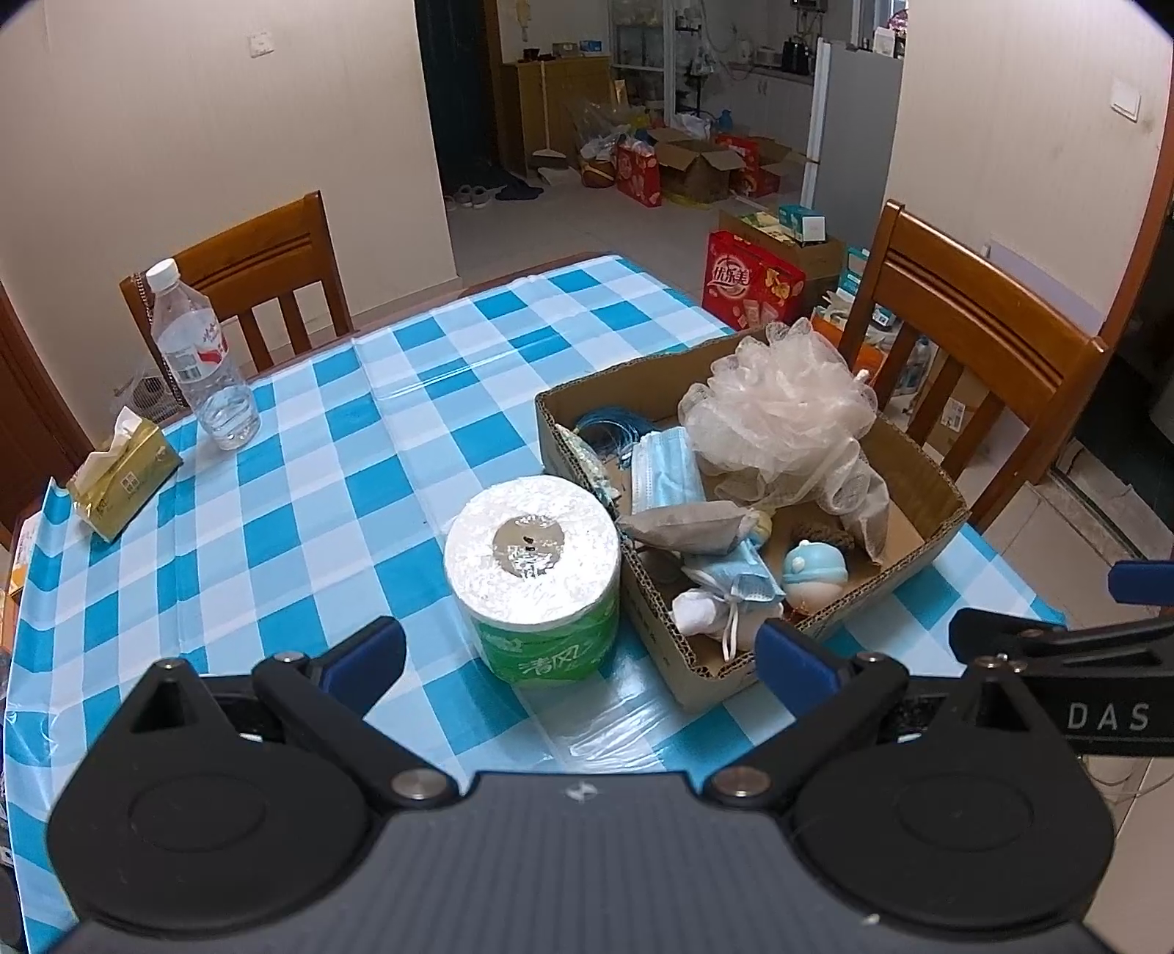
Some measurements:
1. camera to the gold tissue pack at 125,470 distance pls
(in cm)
43.2 cm.
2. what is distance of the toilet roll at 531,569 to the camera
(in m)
0.290 m.
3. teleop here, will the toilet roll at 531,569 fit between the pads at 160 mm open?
Yes.
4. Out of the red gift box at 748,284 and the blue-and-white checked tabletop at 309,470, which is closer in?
The blue-and-white checked tabletop.
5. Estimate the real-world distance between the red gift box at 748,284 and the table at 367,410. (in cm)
160.9 cm.
